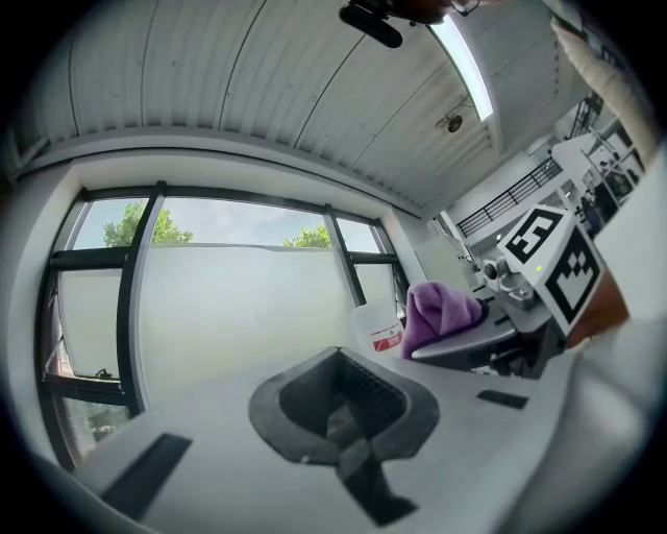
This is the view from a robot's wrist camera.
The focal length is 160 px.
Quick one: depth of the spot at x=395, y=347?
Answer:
0.76 metres.
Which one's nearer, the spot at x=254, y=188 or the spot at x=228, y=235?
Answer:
The spot at x=228, y=235.
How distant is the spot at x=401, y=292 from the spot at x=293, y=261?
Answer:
1.51 metres.
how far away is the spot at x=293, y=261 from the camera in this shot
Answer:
1.33 metres.
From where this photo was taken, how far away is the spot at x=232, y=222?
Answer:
1.19 metres.
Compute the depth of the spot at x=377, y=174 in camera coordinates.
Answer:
1.95 metres.
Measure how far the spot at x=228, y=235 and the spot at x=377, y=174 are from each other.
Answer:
1.96 metres.
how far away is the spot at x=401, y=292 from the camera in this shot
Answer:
2.05 metres.
